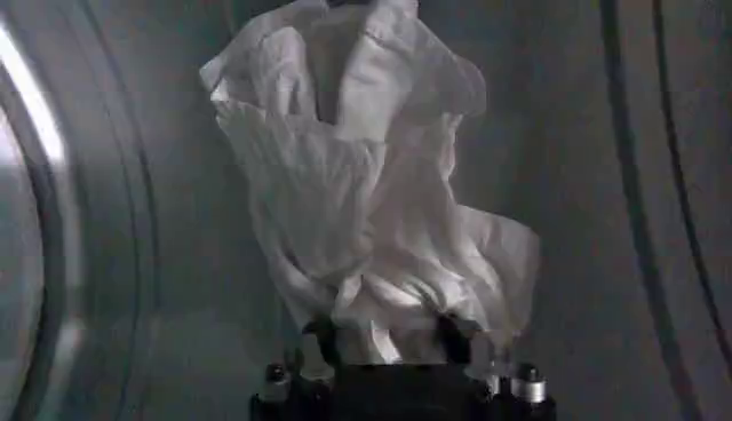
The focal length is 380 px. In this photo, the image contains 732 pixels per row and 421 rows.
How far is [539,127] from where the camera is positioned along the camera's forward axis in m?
0.255

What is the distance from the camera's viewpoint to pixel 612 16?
257 mm

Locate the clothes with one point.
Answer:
[366,195]

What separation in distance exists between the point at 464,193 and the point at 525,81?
9.0cm

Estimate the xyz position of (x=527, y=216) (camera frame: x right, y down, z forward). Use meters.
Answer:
(0.107, 0.004, 0.246)

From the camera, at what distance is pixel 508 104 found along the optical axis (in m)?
0.257

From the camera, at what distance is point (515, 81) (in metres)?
0.259

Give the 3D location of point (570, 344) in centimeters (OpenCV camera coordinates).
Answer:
(12.6, 8.1, 22.8)

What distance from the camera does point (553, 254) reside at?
0.239 m

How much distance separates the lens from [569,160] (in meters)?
0.247

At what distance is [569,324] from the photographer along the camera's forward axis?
0.230 meters

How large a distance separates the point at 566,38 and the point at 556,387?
230 mm

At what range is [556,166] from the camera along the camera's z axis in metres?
0.249

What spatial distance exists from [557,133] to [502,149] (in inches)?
1.48
